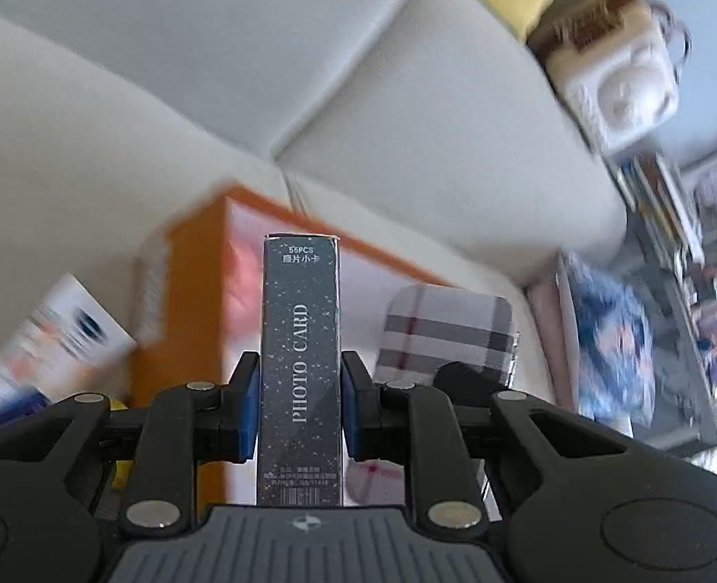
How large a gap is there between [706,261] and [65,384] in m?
1.604

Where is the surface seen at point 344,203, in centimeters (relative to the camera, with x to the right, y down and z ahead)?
(-1.6, -10.5, 60.1)

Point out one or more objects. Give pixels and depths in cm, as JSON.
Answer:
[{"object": "sofa", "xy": [28, 114], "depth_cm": 28.6}]

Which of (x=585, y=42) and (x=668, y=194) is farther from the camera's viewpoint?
(x=668, y=194)

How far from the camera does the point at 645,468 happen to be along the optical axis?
0.068 meters

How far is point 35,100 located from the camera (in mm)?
294

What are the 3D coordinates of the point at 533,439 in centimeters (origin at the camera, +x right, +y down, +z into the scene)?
(3.0, 2.6, 8.2)

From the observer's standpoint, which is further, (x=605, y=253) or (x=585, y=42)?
(x=605, y=253)

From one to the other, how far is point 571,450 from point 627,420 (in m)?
1.083

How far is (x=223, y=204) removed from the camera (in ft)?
0.870

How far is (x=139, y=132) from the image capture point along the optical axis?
14.65 inches

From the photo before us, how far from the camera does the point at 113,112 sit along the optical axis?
1.167ft

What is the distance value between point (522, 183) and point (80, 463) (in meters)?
0.780

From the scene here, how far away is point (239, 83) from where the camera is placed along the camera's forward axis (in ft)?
1.479

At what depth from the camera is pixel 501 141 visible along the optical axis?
2.221 feet

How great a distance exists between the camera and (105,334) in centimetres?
27.2

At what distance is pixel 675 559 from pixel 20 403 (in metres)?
0.262

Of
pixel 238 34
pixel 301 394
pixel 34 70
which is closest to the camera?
pixel 301 394
